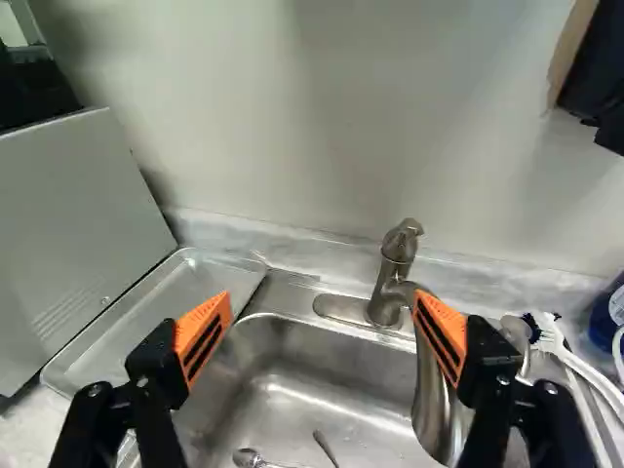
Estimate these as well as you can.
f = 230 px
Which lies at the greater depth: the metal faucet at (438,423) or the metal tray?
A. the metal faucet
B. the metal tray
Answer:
B. the metal tray
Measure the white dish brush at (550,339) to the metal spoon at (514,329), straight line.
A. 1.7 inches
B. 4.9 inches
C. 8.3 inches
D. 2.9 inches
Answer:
D. 2.9 inches
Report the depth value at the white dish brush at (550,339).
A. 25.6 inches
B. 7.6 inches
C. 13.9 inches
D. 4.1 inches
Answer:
C. 13.9 inches
